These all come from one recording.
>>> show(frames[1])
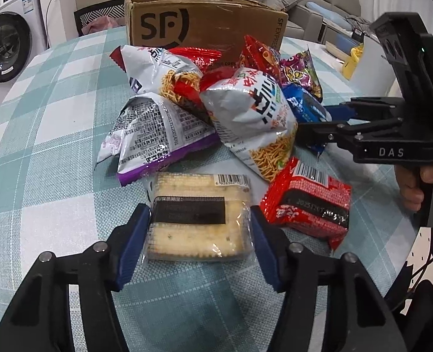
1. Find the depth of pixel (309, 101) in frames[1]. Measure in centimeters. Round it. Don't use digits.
eighteen centimetres
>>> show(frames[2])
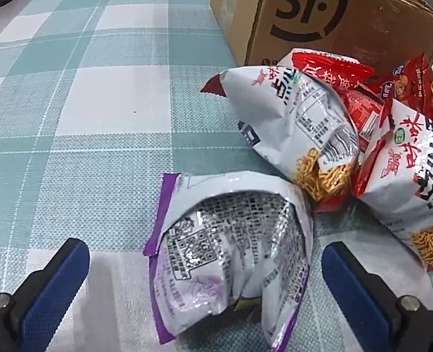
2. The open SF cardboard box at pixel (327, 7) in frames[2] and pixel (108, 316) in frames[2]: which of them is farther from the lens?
the open SF cardboard box at pixel (327, 7) in frames[2]
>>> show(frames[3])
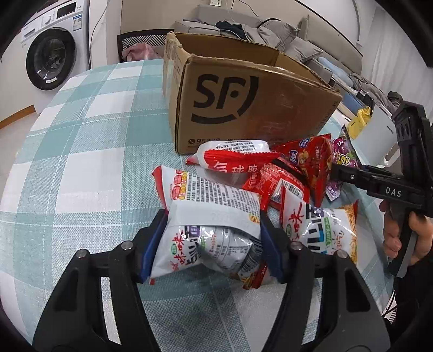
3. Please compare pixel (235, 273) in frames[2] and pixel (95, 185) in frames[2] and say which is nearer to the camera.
pixel (235, 273) in frames[2]
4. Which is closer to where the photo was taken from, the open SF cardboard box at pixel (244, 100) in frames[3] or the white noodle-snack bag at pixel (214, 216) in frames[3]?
the white noodle-snack bag
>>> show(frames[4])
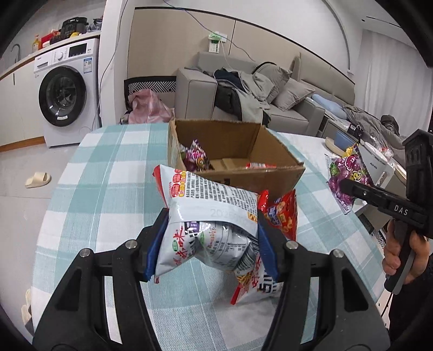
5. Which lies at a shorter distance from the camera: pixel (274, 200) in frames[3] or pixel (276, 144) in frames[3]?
pixel (274, 200) in frames[3]
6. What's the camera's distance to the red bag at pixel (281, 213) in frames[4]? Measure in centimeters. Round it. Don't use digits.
twenty-eight centimetres
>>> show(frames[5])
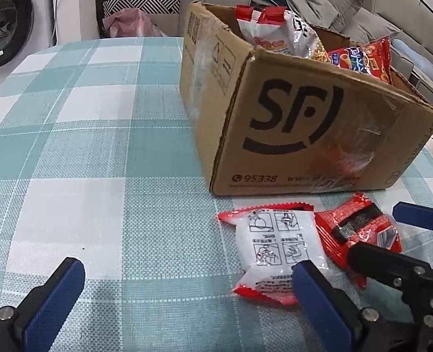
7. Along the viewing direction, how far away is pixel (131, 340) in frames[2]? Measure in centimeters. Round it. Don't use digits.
thirteen centimetres
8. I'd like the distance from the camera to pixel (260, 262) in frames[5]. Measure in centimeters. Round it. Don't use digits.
fourteen centimetres
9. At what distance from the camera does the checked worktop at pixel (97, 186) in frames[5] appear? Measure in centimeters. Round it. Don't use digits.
twenty centimetres
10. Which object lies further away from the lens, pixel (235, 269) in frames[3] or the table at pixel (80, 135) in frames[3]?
the table at pixel (80, 135) in frames[3]
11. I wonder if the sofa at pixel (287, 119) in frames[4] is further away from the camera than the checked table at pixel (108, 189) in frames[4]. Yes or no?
yes
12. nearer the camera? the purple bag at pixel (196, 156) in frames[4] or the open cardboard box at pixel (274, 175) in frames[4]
the open cardboard box
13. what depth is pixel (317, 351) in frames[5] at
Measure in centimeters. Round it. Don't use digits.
thirteen centimetres
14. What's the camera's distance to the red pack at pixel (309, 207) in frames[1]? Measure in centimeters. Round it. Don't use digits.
fourteen centimetres
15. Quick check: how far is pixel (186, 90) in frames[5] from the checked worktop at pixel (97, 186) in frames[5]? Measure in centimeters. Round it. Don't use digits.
fifteen centimetres
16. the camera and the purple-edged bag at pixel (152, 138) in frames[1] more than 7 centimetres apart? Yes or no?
yes
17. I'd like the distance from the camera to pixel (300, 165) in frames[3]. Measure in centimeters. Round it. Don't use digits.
eighteen centimetres
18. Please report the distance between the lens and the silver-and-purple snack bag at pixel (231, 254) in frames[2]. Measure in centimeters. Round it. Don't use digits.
twelve centimetres
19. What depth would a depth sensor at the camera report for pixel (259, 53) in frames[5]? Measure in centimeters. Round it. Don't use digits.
twelve centimetres
